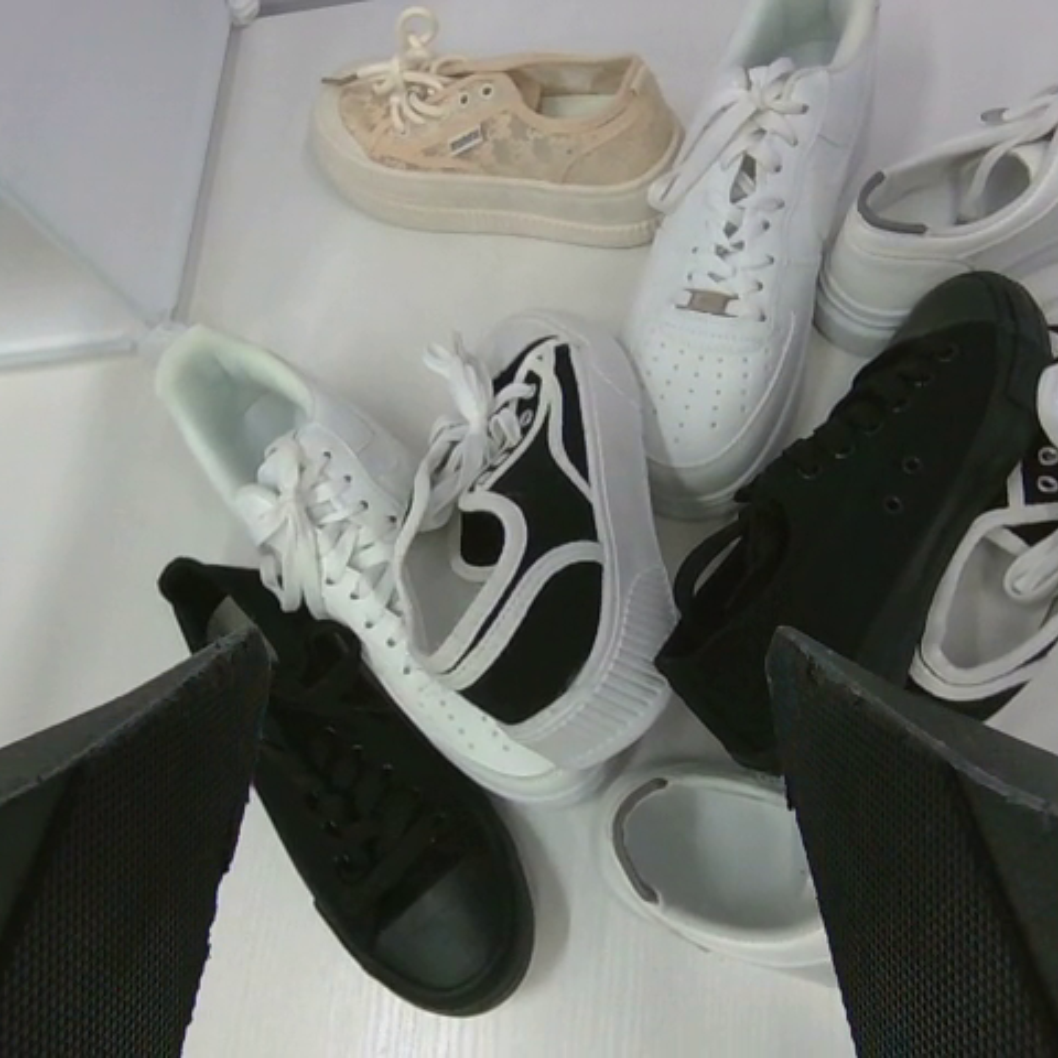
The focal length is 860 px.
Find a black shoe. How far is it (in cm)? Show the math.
Pixel: (402, 849)
Edge pixels: (254, 573), (485, 1007)
Span in the image = sqrt((485 - 254)^2 + (1007 - 573)^2) = 492 px
Actual span: about 22.7 cm
Distance = focal length * actual span / span in the image = 860 * 22.7 / 492 = 39.7 cm
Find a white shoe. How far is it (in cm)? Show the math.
Pixel: (750, 197)
Edge pixels: (663, 231), (817, 269)
Span in the image = sqrt((817 - 663)^2 + (269 - 231)^2) = 159 px
Actual span: about 7.7 cm
Distance = focal length * actual span / span in the image = 860 * 7.7 / 159 = 41.6 cm
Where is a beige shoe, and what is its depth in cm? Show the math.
Pixel: (523, 144)
Edge pixels: (473, 230), (513, 58)
Span in the image = sqrt((513 - 473)^2 + (230 - 58)^2) = 177 px
Actual span: about 9.7 cm
Distance = focal length * actual span / span in the image = 860 * 9.7 / 177 = 47.1 cm
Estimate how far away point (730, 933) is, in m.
0.311
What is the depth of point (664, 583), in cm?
33.1
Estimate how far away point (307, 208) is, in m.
0.572
